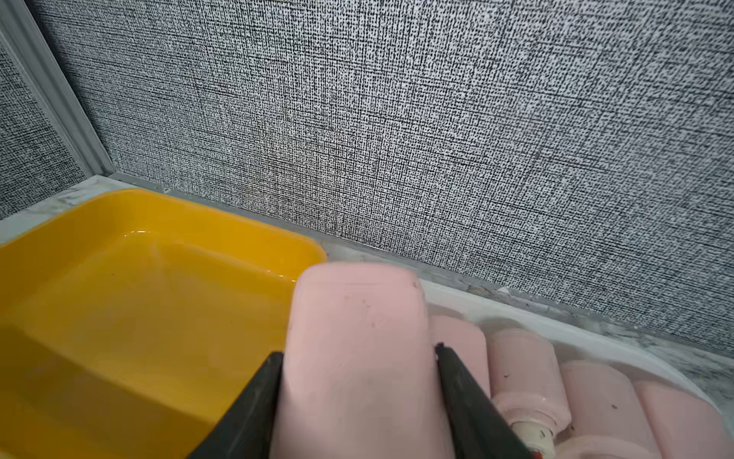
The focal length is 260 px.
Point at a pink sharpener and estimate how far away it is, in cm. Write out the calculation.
Position in the image: (354, 302)
Edges: (283, 360), (435, 360)
Apparent size = 435 - 283 = 152 px
Actual size ≈ 4.7 cm
Depth = focal length * actual size / apparent size = 260 * 4.7 / 152 = 8.0 cm
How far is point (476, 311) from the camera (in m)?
0.283
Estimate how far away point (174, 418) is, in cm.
24.6
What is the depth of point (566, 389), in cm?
21.4
